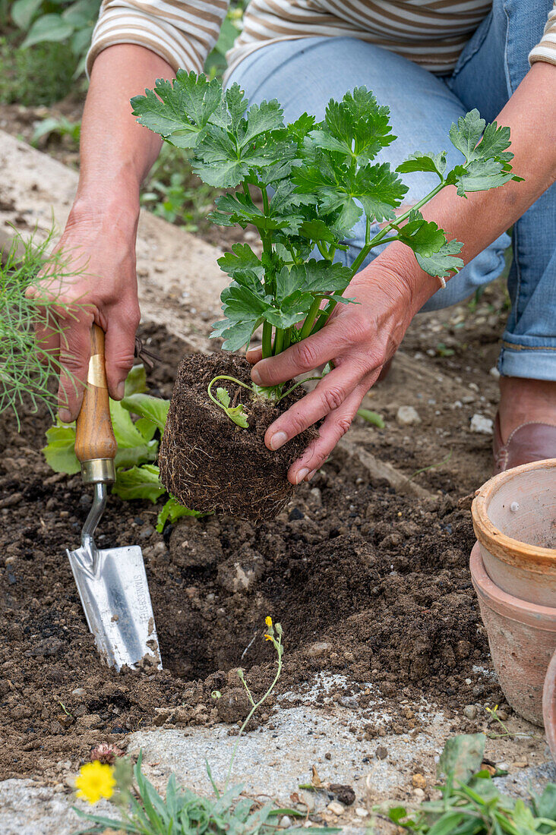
The span of the wooden trowel handle @ (96,419) from edge to edge is 3 cm.
The longest measurement of the wooden trowel handle @ (96,419) is around 12 cm.
A gripper closing on the potting soil on root ball @ (225,445) needs an opening of about 12 cm.
The longest measurement of the garden trowel @ (108,565) is around 27 cm.
